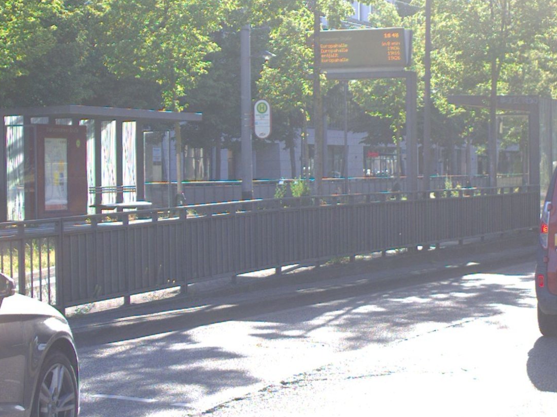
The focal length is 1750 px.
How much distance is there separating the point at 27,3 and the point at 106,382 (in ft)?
88.8

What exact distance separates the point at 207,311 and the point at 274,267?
3.60 metres

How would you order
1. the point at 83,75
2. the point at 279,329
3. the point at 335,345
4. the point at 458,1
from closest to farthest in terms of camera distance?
the point at 335,345 → the point at 279,329 → the point at 458,1 → the point at 83,75

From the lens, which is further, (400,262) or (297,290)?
(400,262)

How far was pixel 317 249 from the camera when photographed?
22.5 m

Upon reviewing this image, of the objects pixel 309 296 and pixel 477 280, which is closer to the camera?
pixel 309 296

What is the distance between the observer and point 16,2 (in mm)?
37211

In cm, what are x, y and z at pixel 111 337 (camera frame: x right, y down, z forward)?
(-151, 116, 1579)

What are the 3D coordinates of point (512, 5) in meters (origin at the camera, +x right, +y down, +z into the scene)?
(4.60, -3.96, 34.38)

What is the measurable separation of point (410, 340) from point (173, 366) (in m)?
3.38

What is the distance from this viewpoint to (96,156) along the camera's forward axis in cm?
4287

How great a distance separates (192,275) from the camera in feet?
62.9

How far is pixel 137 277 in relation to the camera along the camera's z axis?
58.8ft

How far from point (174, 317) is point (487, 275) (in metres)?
10.9

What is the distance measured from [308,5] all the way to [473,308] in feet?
20.2

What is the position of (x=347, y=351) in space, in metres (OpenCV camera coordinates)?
(0.62, 1.28, 15.74)

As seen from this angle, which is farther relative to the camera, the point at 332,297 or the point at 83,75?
the point at 83,75

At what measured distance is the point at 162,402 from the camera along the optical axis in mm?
11999

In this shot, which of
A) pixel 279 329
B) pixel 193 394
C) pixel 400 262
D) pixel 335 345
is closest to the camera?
pixel 193 394

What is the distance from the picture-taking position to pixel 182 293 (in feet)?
63.1

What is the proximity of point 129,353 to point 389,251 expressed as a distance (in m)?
10.8

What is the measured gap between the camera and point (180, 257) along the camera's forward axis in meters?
18.9

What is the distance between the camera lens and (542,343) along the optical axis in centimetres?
1675
